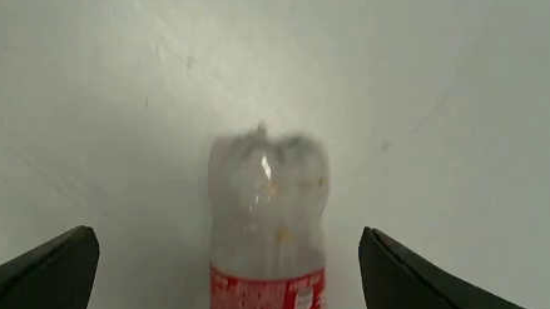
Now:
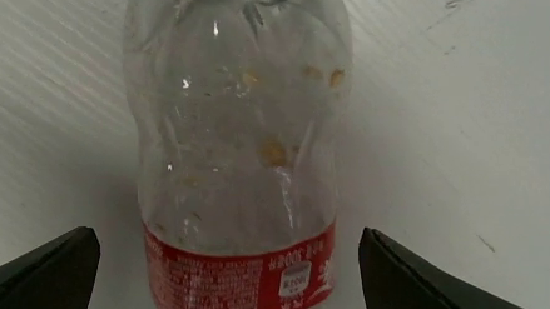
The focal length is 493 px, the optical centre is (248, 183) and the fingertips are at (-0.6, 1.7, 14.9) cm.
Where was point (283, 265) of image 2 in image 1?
[297, 289]
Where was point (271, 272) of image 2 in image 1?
[290, 293]
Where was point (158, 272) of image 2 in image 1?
[223, 297]
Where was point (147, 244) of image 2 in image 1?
[214, 281]
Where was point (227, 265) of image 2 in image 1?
[266, 286]
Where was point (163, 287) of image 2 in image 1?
[226, 305]
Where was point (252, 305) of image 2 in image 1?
out of view
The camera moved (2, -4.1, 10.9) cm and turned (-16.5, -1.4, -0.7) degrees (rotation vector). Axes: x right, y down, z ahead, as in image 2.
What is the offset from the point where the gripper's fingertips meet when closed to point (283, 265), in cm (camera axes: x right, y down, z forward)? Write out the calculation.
Same point in image 1: (297, 289)
Lens distortion: small
With the camera's turn undone = (297, 289) rotated by (16.5, 1.4, 0.7) degrees = (308, 146)
Shift in y = 146 - 265 = -119 px
Pixels from centre = 146 - 183 = -37 px
Depth = (focal length · move down - pixels from centre · move ahead) / shift = (493 · (-4.1) - (-37) · 10.9) / (-119) = (-2021.3 - (-403.3)) / (-119) = -1618 / (-119) = 13.6 cm
Right of the camera = (x - centre x) · depth / focal length = (283 - 248) · 13.6 / 493 = 1.0 cm
Down from the camera = (y - centre y) · depth / focal length = (265 - 183) · 13.6 / 493 = 2.3 cm
From the fingertips = (right, down, depth) - fingertips = (1.0, 2.3, 13.6) - (-0.6, 1.7, 14.9) = (1.6, 0.6, -1.3) cm
If I closed now, would that point be between the fingertips? yes
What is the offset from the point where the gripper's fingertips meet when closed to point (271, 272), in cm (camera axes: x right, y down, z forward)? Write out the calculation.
Same point in image 1: (290, 293)
Lens distortion: small
With the camera's turn undone = (290, 293) rotated by (16.5, 1.4, 0.7) degrees = (301, 150)
Shift in y = 150 - 272 = -122 px
Pixels from centre = 150 - 183 = -33 px
Depth = (focal length · move down - pixels from centre · move ahead) / shift = (493 · (-4.1) - (-33) · 10.9) / (-122) = (-2021.3 - (-359.7)) / (-122) = -1661.6 / (-122) = 13.6 cm
Right of the camera = (x - centre x) · depth / focal length = (271 - 248) · 13.6 / 493 = 0.6 cm
Down from the camera = (y - centre y) · depth / focal length = (272 - 183) · 13.6 / 493 = 2.5 cm
From the fingertips = (right, down, depth) - fingertips = (0.6, 2.5, 13.6) - (-0.6, 1.7, 14.9) = (1.2, 0.8, -1.3) cm
If I closed now, would that point be between the fingertips? yes
